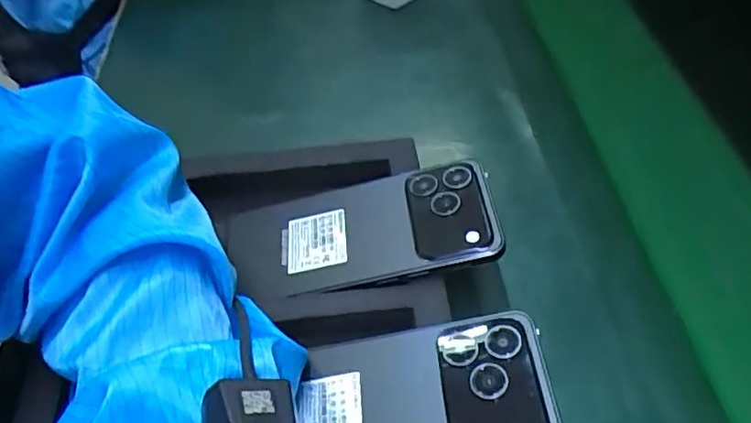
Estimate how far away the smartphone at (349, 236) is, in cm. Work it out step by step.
Edge pixels: (233, 263), (493, 204)
Physical span across the view ≈ 15.5 cm
Span in pixels = sqrt((493 - 233)^2 + (263 - 204)^2) = 267 px
Focal length ≈ 620 px
Depth = focal length * physical span / span in pixels = 620 * 15.5 / 267 = 36.0 cm
